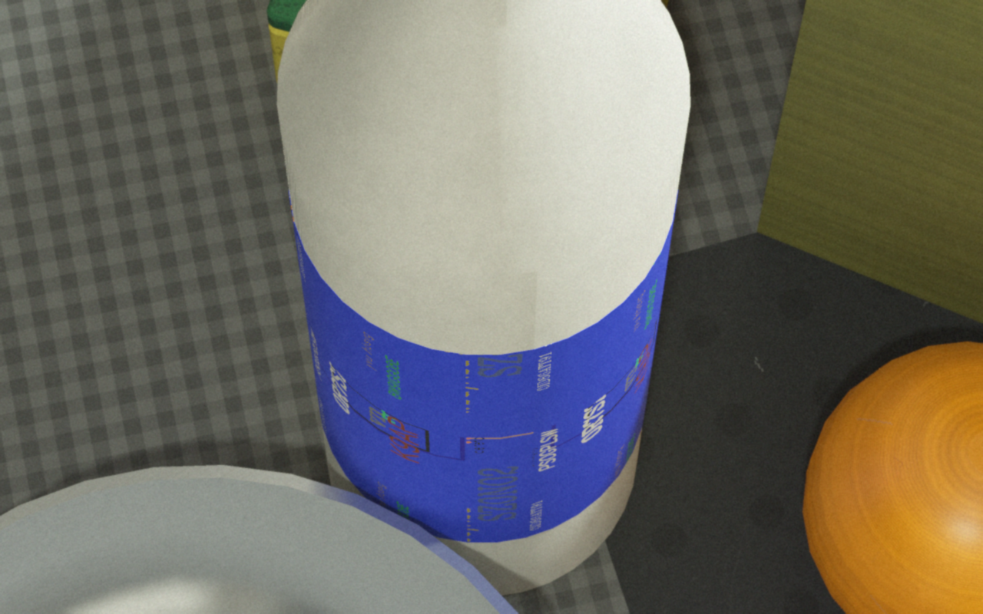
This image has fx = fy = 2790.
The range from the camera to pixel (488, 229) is 19.3 inches.
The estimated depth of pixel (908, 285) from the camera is 27.4 inches.
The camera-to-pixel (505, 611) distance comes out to 24.0 inches.
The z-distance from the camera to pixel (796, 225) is 27.4 inches.
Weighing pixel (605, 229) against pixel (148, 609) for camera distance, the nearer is pixel (605, 229).
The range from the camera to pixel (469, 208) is 19.2 inches.
